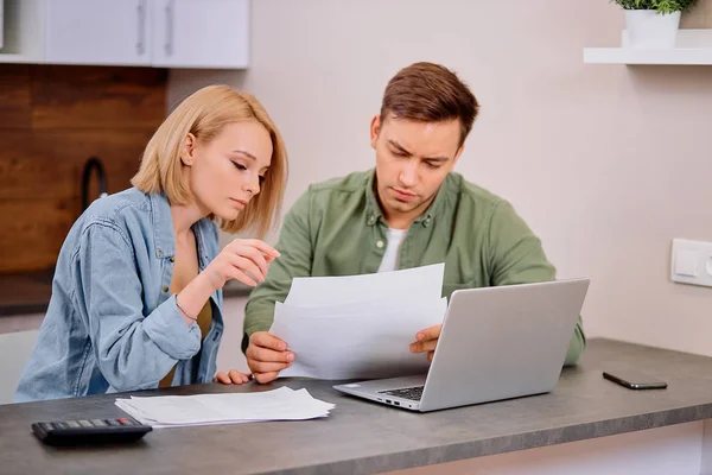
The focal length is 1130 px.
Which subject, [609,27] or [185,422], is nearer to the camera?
[185,422]

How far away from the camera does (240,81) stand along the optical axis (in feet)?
12.1

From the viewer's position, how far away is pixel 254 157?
1992 mm

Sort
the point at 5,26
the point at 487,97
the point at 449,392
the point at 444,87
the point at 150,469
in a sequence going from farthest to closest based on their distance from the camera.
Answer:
the point at 5,26, the point at 487,97, the point at 444,87, the point at 449,392, the point at 150,469

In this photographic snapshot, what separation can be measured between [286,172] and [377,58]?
1.09 metres

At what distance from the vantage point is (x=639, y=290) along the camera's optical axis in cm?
249

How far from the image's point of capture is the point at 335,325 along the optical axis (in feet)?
6.30

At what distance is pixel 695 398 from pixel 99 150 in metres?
2.45

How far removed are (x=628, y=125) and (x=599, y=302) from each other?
0.40m

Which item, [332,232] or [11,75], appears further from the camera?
[11,75]

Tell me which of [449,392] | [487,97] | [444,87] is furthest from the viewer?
[487,97]

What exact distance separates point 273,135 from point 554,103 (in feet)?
2.80

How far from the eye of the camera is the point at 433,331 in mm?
1916

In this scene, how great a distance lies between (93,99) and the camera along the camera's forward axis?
3830 mm

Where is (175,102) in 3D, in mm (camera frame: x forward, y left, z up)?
(3863, 618, 460)

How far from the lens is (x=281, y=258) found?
234cm

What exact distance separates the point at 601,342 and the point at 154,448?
1262 millimetres

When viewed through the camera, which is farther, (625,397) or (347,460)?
(625,397)

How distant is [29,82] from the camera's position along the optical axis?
3.66 metres

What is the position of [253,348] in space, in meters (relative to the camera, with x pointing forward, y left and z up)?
(2.02, 0.18, -0.20)

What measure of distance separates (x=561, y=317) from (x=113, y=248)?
0.76 metres

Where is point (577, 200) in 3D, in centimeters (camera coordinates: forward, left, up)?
(261, -51, 9)

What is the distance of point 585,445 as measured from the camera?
1.92 meters
